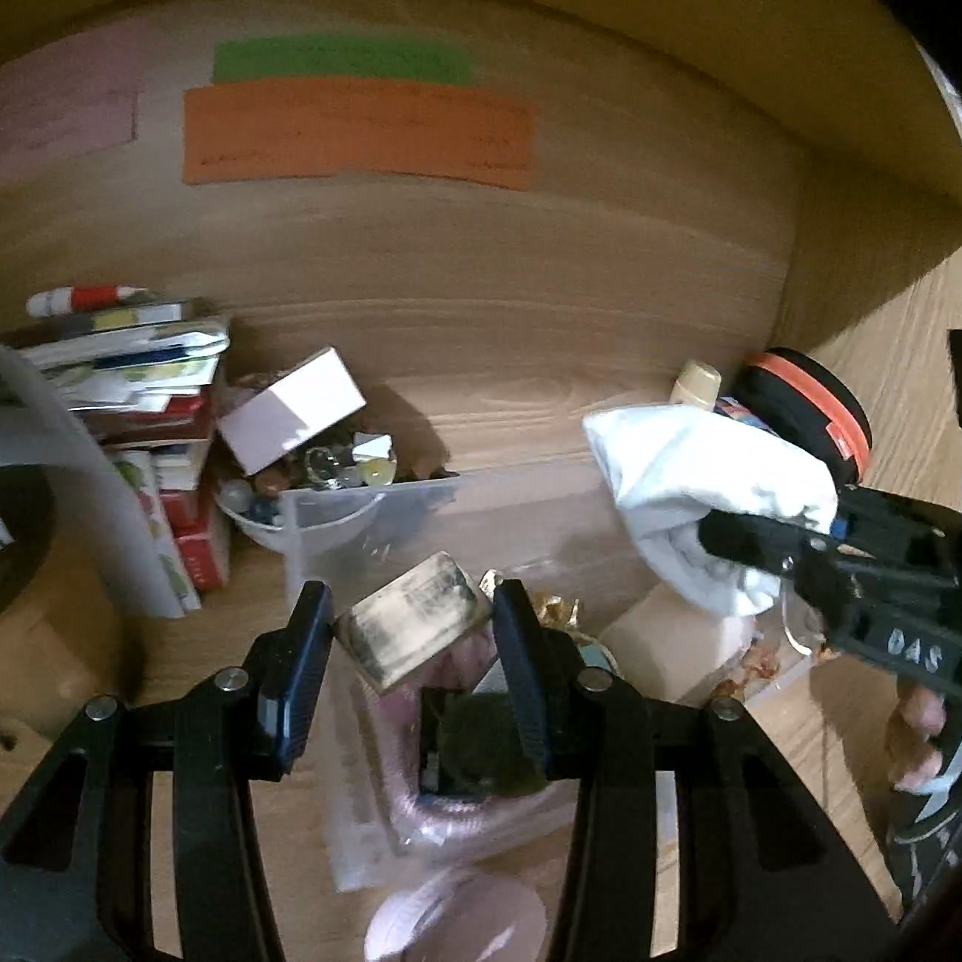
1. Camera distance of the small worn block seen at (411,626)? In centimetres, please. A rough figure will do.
About 11 cm.
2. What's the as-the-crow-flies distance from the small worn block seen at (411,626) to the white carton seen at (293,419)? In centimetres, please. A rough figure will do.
Somewhere around 14 cm.
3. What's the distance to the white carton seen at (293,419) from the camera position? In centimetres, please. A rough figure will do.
22 cm, roughly.
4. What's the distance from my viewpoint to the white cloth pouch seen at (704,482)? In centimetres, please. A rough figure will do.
Approximately 13 cm.
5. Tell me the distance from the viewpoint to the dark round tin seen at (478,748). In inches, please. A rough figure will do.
Around 5 in.
